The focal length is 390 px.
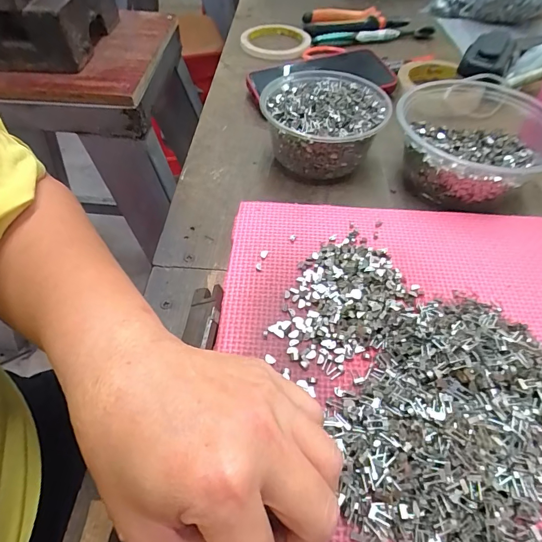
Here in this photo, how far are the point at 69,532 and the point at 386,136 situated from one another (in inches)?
16.00

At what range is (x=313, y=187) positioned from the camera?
0.365 meters

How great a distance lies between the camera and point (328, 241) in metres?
0.303

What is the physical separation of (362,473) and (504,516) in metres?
0.066

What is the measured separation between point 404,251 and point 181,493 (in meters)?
0.228

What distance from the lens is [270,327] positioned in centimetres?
25.4

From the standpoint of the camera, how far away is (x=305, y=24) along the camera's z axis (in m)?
0.574

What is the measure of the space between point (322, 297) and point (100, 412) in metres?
0.158

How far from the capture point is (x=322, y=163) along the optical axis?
34.3cm

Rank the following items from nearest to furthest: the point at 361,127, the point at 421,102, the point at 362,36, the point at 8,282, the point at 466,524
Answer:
the point at 466,524 < the point at 8,282 < the point at 361,127 < the point at 421,102 < the point at 362,36

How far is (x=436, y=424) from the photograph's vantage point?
0.200 metres

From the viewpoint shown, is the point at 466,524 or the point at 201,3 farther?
the point at 201,3

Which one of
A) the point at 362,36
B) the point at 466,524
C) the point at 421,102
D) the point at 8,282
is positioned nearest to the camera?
the point at 466,524

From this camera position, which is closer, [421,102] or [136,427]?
[136,427]

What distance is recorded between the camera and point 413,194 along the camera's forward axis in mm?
366

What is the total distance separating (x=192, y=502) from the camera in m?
0.132

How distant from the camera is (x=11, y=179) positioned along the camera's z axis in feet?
0.820

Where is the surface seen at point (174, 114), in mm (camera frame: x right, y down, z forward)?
(-213, -346, 872)

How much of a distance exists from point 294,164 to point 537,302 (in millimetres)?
219

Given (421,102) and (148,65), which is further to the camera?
(148,65)

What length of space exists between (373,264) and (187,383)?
0.169m

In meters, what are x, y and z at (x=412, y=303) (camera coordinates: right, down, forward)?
(0.096, 0.022, 0.268)

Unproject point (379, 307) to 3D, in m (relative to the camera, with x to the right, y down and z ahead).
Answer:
(0.071, 0.024, 0.257)
